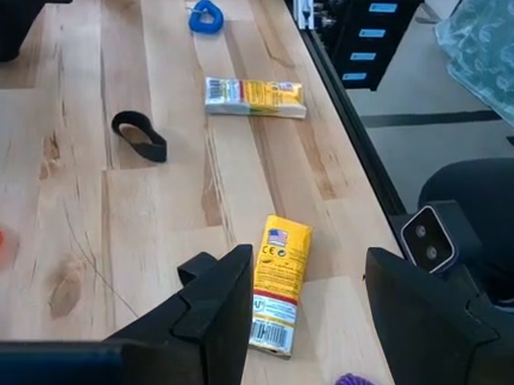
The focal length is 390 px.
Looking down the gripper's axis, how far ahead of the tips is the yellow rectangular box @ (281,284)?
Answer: About 12.9 centimetres.
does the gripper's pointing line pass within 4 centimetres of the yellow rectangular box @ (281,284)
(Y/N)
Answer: N
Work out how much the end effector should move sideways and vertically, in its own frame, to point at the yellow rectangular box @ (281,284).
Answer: Left by 0.6 centimetres / down by 8.5 centimetres.
